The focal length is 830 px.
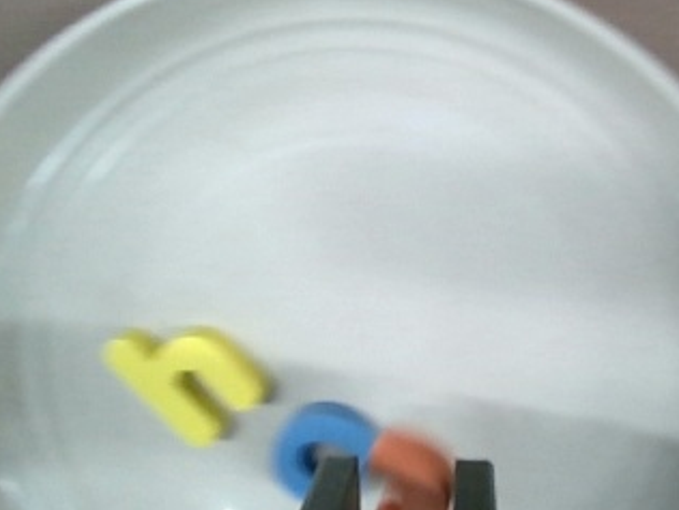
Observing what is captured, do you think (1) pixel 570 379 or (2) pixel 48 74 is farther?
(1) pixel 570 379

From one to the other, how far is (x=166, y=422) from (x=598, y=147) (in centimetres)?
12.3

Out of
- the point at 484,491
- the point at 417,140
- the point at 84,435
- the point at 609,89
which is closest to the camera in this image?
the point at 484,491

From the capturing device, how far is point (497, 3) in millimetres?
164

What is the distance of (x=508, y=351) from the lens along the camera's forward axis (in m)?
0.198

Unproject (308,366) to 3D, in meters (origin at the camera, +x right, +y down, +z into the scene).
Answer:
(-0.007, 0.027, 0.206)

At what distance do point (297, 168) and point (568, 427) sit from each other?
0.297ft

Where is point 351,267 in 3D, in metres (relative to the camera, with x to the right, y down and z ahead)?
(0.003, 0.003, 0.199)

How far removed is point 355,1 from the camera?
6.78 inches

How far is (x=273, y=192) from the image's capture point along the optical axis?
197 millimetres

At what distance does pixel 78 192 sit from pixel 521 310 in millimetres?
105

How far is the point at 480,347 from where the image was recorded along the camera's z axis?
199 mm

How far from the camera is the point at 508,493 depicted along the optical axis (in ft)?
0.681

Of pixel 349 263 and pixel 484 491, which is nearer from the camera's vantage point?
pixel 484 491

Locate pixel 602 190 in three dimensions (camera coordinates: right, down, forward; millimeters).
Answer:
(59, -15, 182)

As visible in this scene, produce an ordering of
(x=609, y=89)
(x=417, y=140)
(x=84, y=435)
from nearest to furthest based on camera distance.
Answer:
1. (x=609, y=89)
2. (x=417, y=140)
3. (x=84, y=435)

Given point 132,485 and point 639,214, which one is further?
point 132,485

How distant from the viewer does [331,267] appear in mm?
200

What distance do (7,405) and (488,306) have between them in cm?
11.6

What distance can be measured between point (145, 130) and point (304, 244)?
0.143 ft

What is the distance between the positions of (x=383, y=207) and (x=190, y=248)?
0.046 m

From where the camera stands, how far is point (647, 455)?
0.196 meters

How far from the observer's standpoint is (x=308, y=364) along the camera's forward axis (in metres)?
0.206
